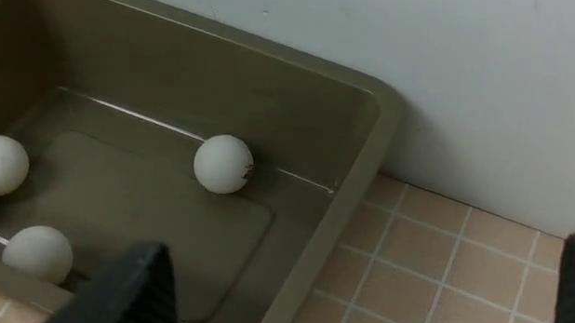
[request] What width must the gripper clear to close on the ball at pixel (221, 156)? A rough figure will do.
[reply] Close to 4 cm.
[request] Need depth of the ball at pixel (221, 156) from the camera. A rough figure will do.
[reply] Depth: 57 cm.
